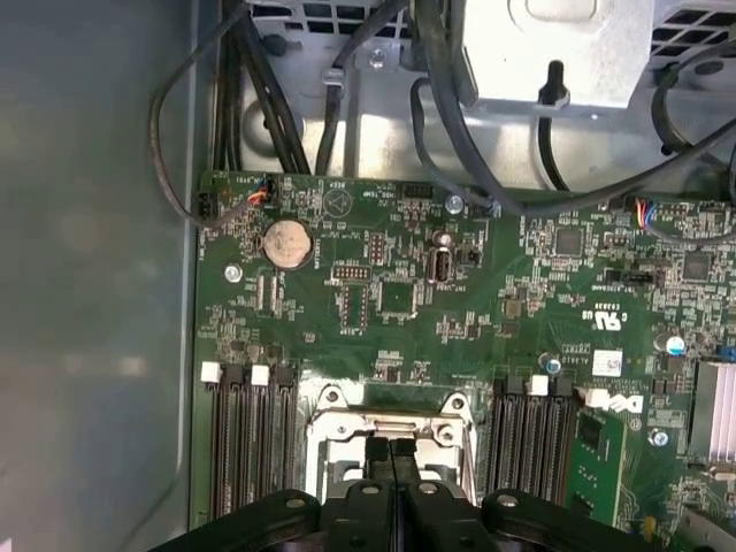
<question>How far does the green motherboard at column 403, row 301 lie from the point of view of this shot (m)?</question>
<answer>Estimated at 0.201 metres.</answer>
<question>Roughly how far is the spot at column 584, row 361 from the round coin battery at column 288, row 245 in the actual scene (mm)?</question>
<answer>Approximately 141 millimetres.</answer>
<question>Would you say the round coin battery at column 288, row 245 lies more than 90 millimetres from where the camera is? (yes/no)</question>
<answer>Yes.</answer>
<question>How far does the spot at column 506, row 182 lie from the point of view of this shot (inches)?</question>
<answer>8.3 inches, roughly.</answer>
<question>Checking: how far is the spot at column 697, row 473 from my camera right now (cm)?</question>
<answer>Depth: 20.6 centimetres.</answer>
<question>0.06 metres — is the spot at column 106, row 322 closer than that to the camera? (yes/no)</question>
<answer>No.</answer>
